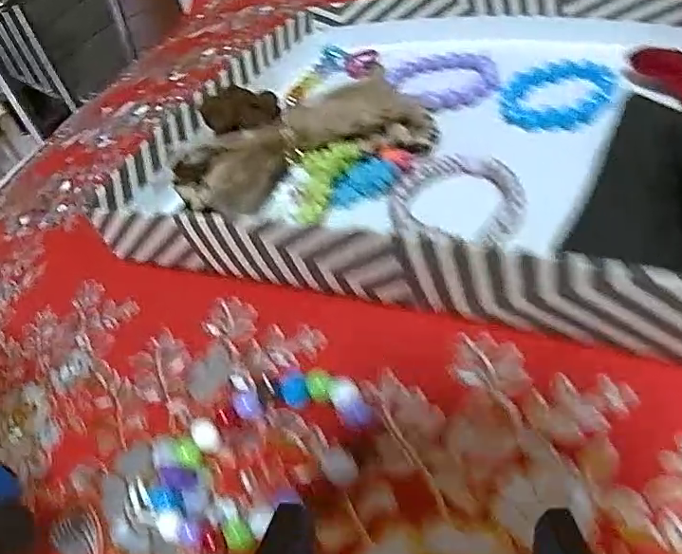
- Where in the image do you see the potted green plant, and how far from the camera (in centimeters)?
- I'd need a view that shows the potted green plant, and this one doesn't.
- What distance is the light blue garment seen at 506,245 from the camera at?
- I can't find the light blue garment in this picture.
